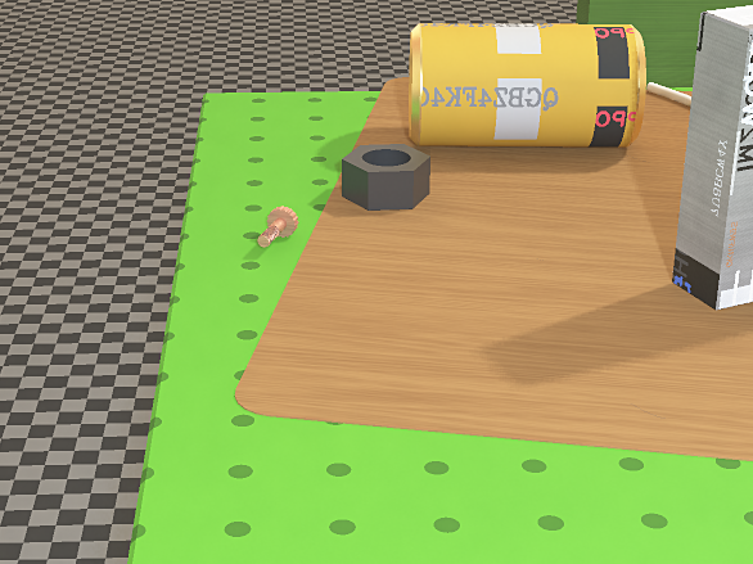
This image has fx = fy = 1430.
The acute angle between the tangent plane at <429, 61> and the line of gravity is 40°.
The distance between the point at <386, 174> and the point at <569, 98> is 11.8 cm.
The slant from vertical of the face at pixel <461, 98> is 6°.
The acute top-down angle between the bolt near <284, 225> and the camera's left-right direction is 72°.
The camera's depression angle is 25°.
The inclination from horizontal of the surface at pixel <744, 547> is 0°.
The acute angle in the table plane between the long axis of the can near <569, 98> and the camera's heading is 90°.
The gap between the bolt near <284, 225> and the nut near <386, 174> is 4.4 cm.
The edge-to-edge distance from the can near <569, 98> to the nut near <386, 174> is 2.9 cm.
